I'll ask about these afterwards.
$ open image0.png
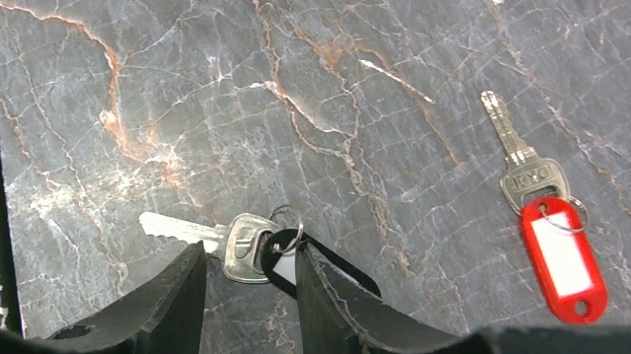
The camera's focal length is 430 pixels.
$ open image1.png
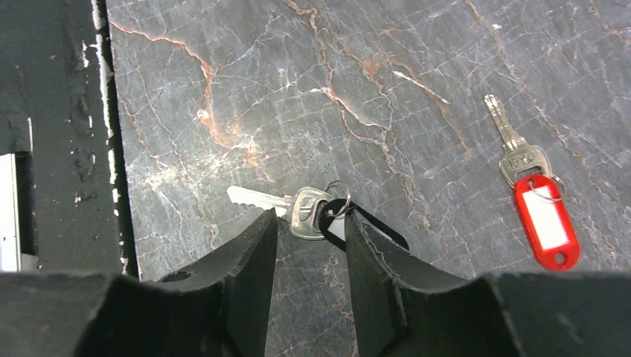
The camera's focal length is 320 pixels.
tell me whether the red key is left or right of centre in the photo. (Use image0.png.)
right
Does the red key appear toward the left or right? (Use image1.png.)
right
